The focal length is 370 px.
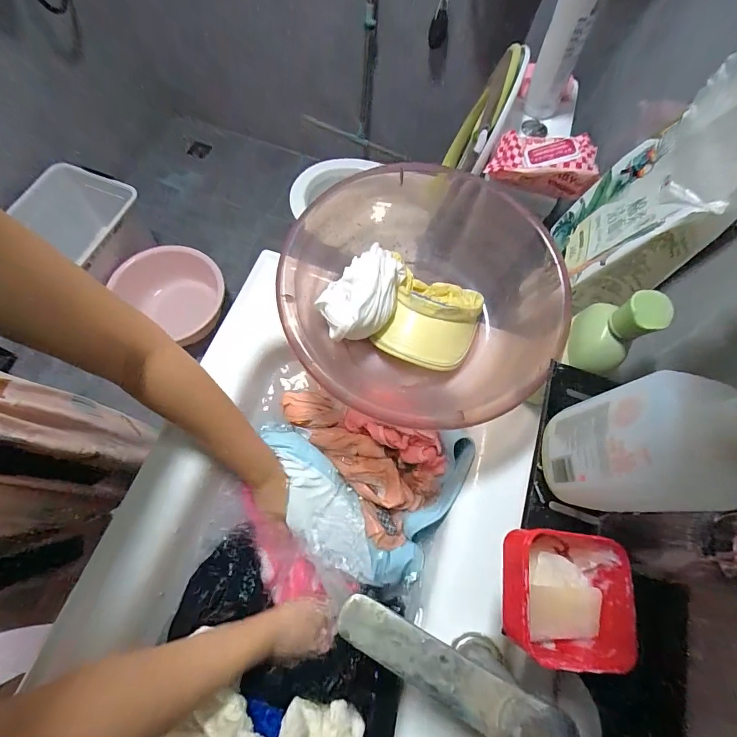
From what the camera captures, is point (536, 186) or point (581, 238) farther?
point (536, 186)

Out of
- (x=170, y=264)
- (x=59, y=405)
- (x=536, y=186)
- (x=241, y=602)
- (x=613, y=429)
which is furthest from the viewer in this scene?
(x=170, y=264)

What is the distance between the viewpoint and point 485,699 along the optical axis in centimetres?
28.3

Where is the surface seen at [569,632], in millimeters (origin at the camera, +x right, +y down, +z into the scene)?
(152, 199, 281)

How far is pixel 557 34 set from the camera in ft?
2.120

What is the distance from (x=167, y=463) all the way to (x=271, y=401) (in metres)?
0.160

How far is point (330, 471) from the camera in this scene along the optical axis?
1.697 ft

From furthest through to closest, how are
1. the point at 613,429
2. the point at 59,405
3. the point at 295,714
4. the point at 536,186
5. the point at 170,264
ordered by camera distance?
1. the point at 170,264
2. the point at 536,186
3. the point at 59,405
4. the point at 295,714
5. the point at 613,429

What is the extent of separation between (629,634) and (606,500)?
0.302 feet

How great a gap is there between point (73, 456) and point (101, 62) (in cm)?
130.1

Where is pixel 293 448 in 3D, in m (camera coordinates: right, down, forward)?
(-0.104, 0.111, 0.517)

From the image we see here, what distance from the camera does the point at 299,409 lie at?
540 mm

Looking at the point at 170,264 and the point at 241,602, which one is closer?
the point at 241,602

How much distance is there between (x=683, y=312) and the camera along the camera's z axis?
42.1 centimetres

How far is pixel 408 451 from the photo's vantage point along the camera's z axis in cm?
52.9

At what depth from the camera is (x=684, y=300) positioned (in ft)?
1.356

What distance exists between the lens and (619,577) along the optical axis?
11.39 inches

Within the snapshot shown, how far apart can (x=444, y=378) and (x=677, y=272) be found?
28.3 cm

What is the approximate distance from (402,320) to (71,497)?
1.695 ft

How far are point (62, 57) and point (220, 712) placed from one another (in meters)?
1.685

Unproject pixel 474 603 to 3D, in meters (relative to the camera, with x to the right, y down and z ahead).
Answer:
(0.149, 0.333, 0.527)

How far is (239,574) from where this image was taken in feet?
1.571

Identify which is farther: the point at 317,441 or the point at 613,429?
the point at 317,441
